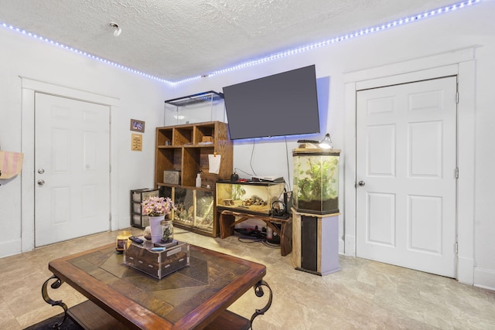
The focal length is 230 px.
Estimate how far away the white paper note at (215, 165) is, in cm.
368.4
